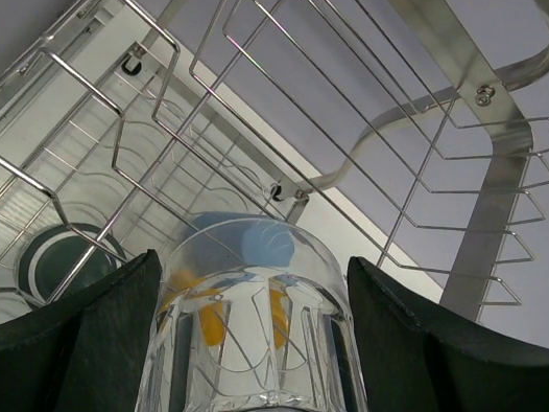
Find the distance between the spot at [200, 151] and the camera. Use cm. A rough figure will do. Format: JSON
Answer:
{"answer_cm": 52}
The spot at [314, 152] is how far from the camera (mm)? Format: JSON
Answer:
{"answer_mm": 617}
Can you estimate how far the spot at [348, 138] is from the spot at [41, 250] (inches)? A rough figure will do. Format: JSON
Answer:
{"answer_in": 15}
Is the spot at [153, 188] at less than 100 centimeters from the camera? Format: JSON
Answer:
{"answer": true}
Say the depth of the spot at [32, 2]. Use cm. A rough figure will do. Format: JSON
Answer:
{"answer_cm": 41}
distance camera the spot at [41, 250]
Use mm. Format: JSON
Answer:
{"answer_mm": 322}
